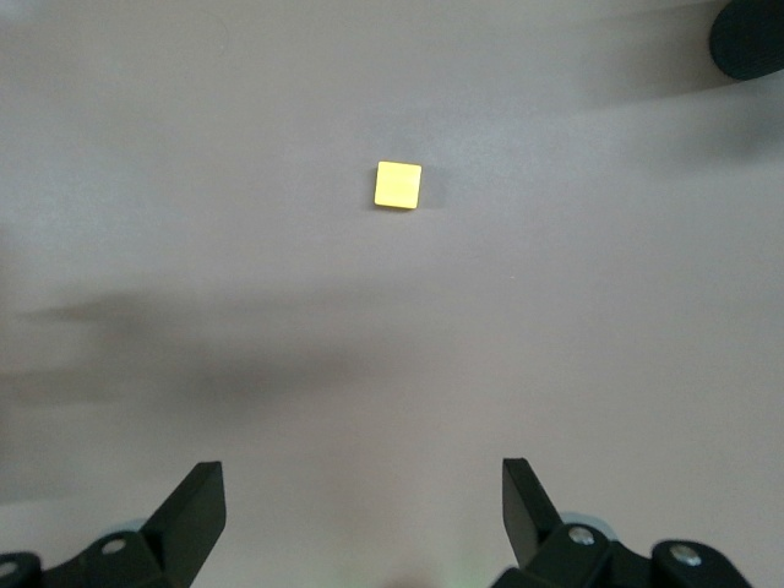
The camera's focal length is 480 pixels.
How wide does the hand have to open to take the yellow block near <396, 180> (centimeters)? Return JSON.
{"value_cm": 4.8}
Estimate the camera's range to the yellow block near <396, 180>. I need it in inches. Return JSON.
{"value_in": 21.6}
